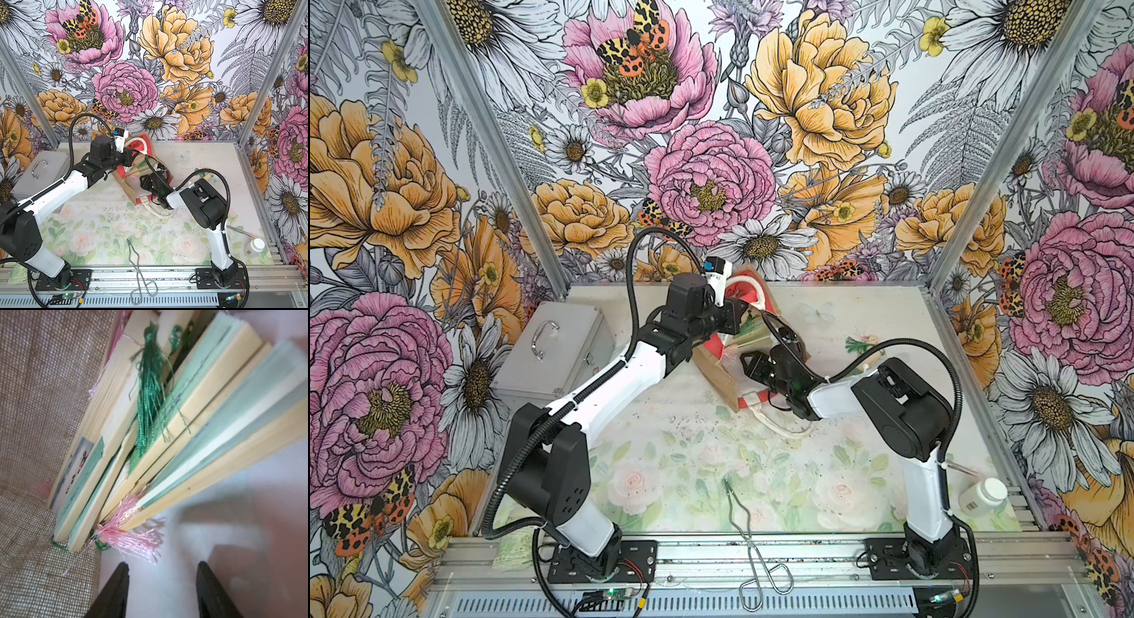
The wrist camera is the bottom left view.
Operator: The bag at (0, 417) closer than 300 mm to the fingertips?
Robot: Yes.
